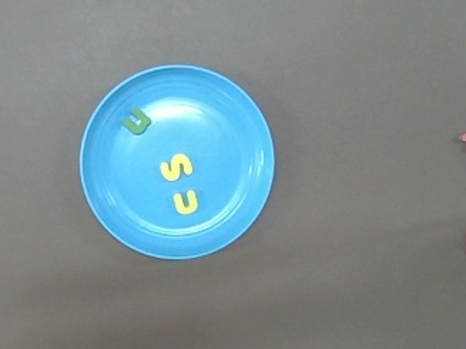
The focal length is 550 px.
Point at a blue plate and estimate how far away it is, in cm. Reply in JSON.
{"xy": [175, 150], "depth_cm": 57.7}
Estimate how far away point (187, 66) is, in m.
0.542
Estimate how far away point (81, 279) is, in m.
0.603
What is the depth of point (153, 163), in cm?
57.8
